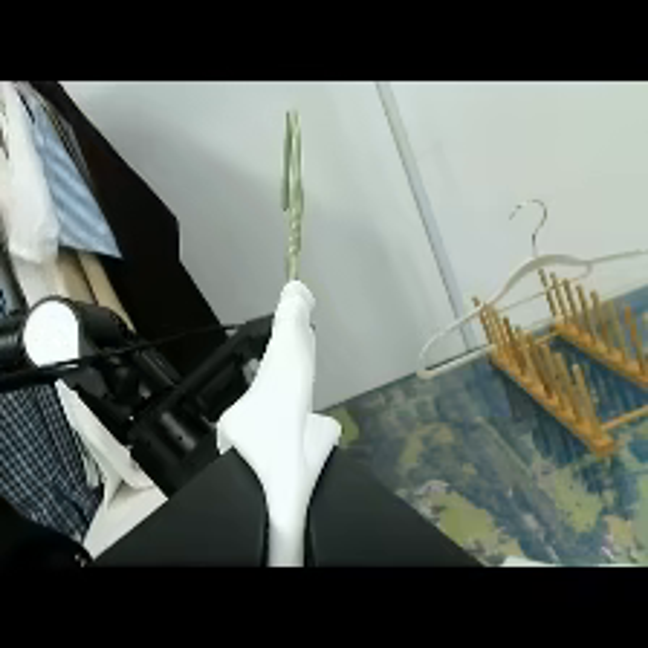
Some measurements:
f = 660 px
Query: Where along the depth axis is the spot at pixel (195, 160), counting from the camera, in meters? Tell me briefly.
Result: 1.31m.
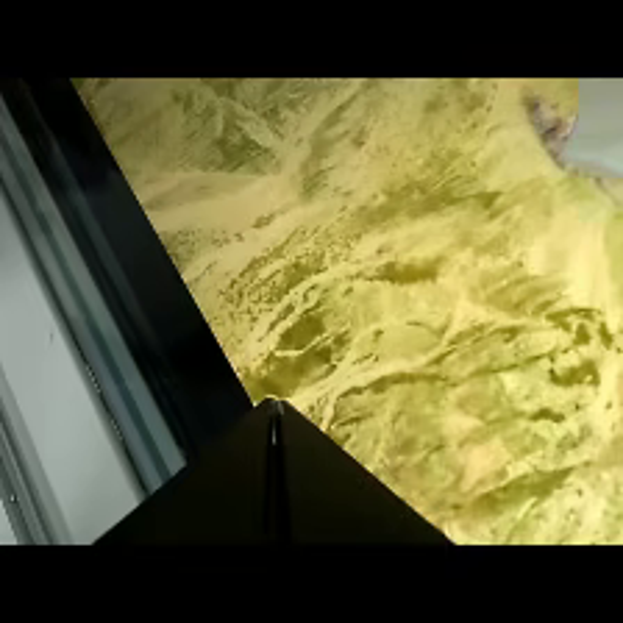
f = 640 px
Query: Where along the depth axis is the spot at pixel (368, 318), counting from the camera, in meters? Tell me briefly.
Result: 0.46m.
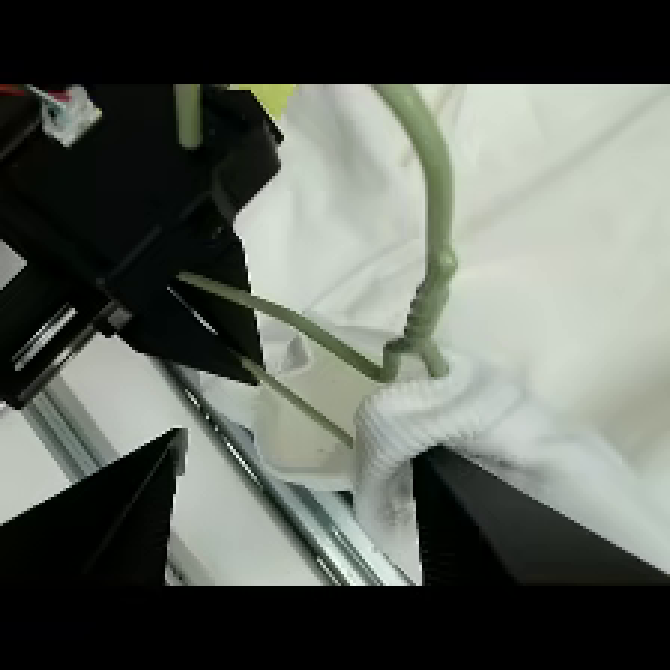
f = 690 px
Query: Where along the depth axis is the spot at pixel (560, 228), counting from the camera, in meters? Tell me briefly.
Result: 0.40m.
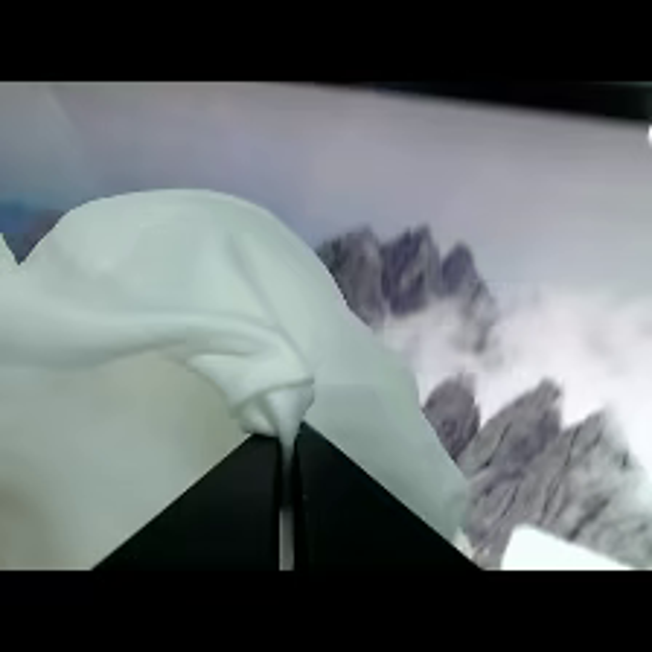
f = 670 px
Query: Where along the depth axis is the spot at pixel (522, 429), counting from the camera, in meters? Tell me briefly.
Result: 0.56m.
